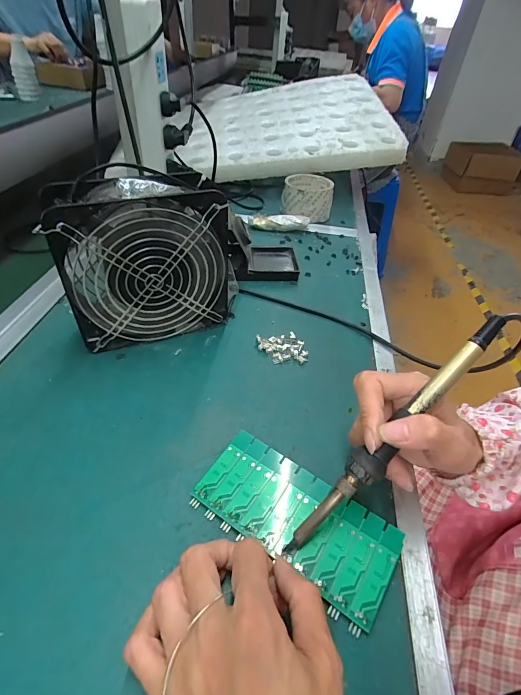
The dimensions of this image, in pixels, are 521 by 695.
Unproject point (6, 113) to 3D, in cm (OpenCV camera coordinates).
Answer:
(-77.0, -70.9, 109.0)

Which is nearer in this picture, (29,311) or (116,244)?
(116,244)

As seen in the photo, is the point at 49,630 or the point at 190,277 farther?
the point at 190,277

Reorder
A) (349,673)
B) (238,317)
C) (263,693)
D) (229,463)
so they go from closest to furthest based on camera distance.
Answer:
1. (263,693)
2. (349,673)
3. (229,463)
4. (238,317)

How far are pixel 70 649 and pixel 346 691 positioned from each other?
0.502ft

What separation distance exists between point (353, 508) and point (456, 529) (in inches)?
8.62

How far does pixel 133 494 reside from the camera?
0.265 metres

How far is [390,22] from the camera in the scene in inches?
56.12

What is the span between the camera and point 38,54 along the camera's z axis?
1.377 m

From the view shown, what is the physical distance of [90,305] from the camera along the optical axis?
33.2 centimetres

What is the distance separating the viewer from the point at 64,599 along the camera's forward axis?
8.52 inches

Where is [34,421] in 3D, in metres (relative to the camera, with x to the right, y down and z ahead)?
(-0.191, 0.062, 0.303)

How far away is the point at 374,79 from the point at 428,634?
5.827 feet

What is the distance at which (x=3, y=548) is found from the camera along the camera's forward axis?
0.233 meters

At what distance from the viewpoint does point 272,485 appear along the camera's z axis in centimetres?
26.6

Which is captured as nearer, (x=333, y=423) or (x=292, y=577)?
(x=292, y=577)

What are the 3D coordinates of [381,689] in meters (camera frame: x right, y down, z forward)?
(0.066, 0.187, 0.197)

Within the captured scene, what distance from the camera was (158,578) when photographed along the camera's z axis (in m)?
0.227

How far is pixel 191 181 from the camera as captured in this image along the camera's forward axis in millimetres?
340

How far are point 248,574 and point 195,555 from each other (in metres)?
0.034

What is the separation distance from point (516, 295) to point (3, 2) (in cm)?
273.9

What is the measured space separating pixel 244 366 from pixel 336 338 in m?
0.115

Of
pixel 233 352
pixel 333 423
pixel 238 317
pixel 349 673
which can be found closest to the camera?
pixel 349 673
